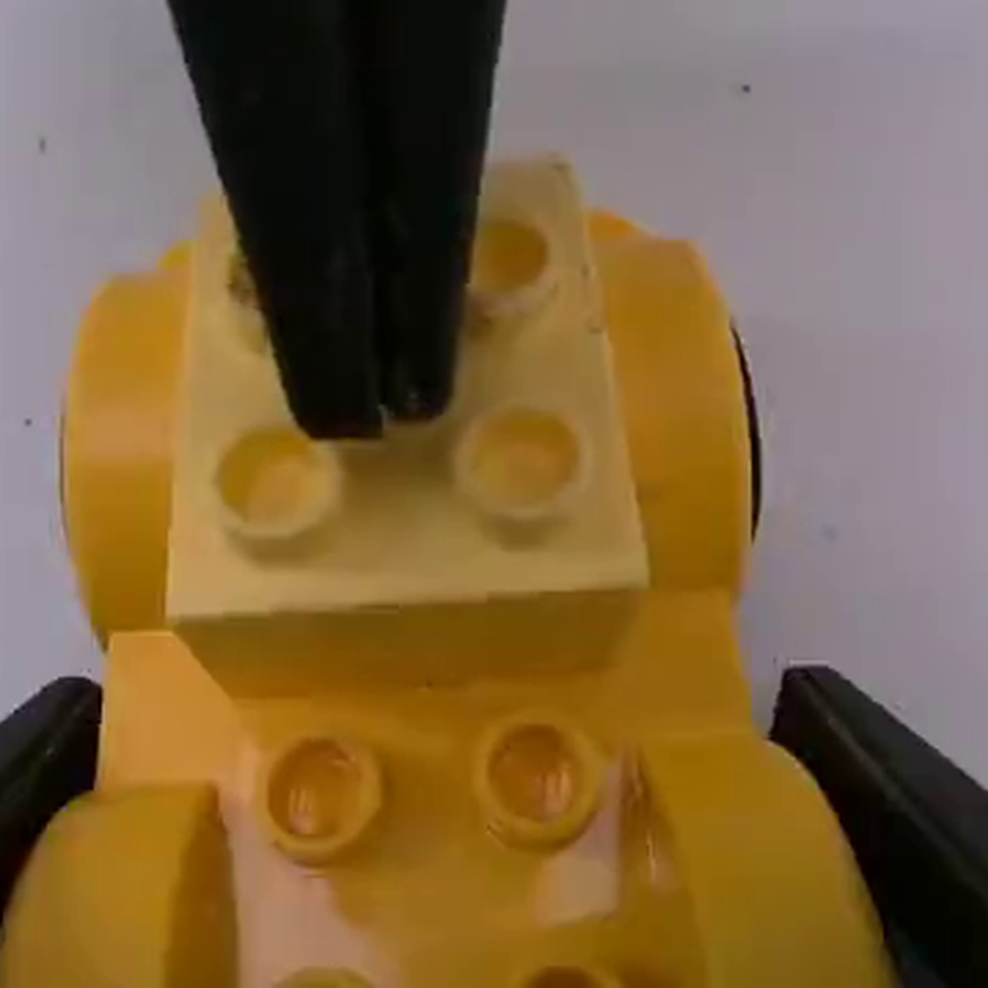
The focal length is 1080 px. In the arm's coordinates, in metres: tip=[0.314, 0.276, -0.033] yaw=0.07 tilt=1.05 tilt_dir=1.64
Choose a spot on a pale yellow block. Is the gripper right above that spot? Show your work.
Pale yellow block: at (392, 571)
Spot straight below the gripper: (454, 736)
Gap right in the image ≈ -0.004 m
Gap up in the image ≈ 0.004 m
Image right, in the arm's axes = (cos(yaw), sin(yaw)) = (cos(0.07), sin(0.07)) = (0.998, 0.070)
Image up, in the arm's axes = (-sin(yaw), cos(yaw)) = (-0.070, 0.998)
Move = gap right × image right + gap up × image up = -0.004 × (0.998, 0.070) + 0.004 × (-0.070, 0.998) = (-0.004, 0.004) m
Goal = tip + move = (0.314, 0.276) + (-0.004, 0.004) = (0.310, 0.280) m
Distance to move = √((-0.004)² + 0.004²) = 0.006 m
Lined up (within 0.02 m)? 0.006 < 0.02, so yes
